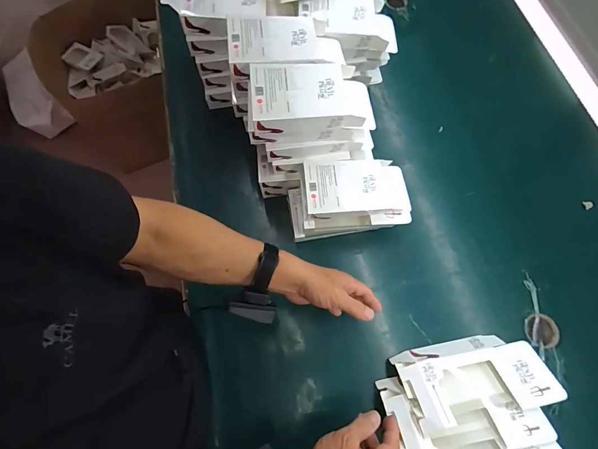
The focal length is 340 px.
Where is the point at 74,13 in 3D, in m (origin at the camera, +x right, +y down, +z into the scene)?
(-0.929, -0.872, 1.399)

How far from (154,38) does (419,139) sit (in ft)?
4.284

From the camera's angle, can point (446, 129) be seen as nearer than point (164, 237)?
No

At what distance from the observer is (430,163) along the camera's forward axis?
29.12 inches

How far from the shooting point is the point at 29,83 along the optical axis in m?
1.429

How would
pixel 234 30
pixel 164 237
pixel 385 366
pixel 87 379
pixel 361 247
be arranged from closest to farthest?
1. pixel 87 379
2. pixel 164 237
3. pixel 234 30
4. pixel 385 366
5. pixel 361 247

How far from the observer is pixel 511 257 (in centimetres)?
67.3

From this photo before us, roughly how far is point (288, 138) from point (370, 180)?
0.155m

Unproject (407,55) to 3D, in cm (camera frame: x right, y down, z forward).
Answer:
(26.0, -40.5, 82.2)

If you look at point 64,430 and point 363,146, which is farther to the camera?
point 363,146

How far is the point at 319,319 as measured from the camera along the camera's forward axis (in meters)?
0.614

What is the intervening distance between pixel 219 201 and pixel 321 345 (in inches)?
13.56

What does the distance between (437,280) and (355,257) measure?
155 mm

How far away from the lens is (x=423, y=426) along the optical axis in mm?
493

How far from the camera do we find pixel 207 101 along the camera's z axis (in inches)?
29.00

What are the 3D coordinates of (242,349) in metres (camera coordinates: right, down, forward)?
(-0.094, 0.208, 0.563)

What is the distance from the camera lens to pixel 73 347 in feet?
0.757

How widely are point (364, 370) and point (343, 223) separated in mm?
252

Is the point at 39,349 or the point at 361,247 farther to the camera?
the point at 361,247

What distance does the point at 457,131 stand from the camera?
0.784m

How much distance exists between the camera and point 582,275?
67.2 centimetres

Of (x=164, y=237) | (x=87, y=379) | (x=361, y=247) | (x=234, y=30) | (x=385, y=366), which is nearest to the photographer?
(x=87, y=379)

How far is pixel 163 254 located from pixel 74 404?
0.700ft
